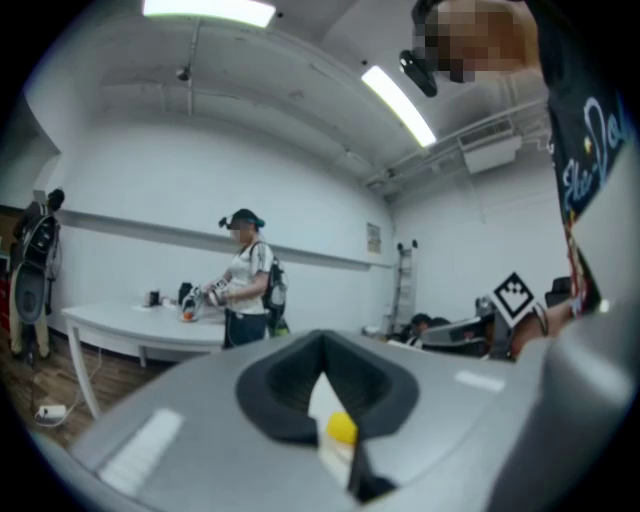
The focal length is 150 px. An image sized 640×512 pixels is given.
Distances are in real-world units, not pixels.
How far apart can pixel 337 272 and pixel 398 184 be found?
229.4 cm

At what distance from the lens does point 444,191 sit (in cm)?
229.0

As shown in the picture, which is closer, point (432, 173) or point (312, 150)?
point (312, 150)

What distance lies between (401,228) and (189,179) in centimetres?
370.3

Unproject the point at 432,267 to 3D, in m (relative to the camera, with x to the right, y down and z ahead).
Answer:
(2.049, 0.219, 2.425)

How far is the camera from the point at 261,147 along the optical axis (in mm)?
1735

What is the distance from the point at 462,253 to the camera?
2.00 meters

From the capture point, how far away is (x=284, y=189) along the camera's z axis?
6.200 feet

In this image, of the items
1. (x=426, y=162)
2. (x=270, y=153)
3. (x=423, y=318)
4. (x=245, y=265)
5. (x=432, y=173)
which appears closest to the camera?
(x=245, y=265)

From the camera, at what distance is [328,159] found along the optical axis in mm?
2336

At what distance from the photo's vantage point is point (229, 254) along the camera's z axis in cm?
153.7

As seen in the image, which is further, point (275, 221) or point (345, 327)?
point (345, 327)

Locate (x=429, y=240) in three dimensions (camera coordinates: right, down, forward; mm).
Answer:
(2065, -293, 2529)

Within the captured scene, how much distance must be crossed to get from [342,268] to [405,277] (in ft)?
4.84

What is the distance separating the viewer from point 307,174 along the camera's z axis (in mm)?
2110

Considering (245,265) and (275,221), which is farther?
(275,221)

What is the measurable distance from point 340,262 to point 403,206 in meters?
2.08

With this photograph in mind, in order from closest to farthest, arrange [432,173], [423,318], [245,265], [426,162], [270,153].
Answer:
[245,265] < [423,318] < [270,153] < [426,162] < [432,173]

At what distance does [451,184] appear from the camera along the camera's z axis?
2.17m

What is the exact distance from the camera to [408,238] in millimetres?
2904

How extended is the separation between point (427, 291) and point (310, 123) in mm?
3347

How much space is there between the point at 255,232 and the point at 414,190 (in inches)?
130.59

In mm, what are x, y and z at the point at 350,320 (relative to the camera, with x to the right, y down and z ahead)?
(477, 1080, 2371)
